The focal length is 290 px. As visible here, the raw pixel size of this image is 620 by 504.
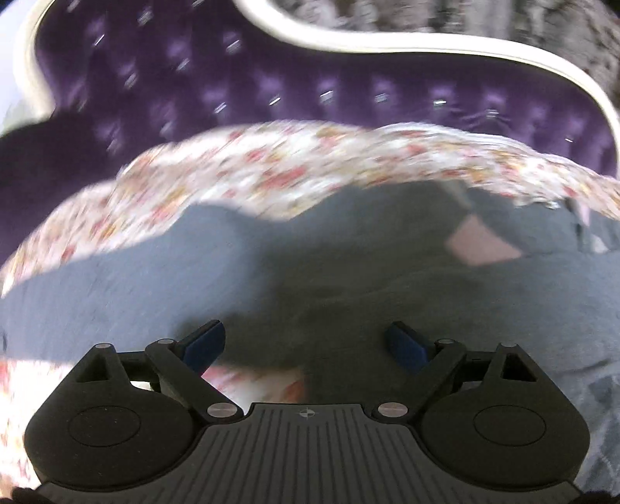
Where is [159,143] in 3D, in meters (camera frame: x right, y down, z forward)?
(-0.269, -0.210, 0.449)

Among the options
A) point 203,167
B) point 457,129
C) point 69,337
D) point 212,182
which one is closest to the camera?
point 69,337

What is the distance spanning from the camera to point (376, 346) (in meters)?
0.141

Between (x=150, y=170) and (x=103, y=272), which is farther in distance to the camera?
(x=150, y=170)

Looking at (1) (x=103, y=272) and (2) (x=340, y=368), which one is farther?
(1) (x=103, y=272)

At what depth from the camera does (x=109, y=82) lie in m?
0.343

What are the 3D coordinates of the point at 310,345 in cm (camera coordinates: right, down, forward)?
(0.2, 4.6, 14.7)

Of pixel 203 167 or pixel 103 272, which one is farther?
pixel 203 167

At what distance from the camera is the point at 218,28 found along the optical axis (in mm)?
355

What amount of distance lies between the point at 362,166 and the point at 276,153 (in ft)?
0.351

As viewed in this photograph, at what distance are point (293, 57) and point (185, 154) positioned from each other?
23.8 cm

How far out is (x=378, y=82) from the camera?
39.0 cm

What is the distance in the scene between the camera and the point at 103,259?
0.696 ft

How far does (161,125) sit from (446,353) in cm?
53.8

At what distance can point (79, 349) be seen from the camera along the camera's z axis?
153mm

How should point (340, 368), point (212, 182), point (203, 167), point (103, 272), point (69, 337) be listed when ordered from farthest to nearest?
point (203, 167)
point (212, 182)
point (103, 272)
point (69, 337)
point (340, 368)

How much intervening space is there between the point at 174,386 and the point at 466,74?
514 mm

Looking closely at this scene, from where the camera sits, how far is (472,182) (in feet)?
0.880

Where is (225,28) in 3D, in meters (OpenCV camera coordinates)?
(-0.137, -0.388, 0.358)

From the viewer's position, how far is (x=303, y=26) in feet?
1.229

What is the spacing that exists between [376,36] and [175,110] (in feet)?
1.200

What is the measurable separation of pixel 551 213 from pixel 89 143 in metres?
0.664

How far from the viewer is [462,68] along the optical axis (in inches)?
13.21
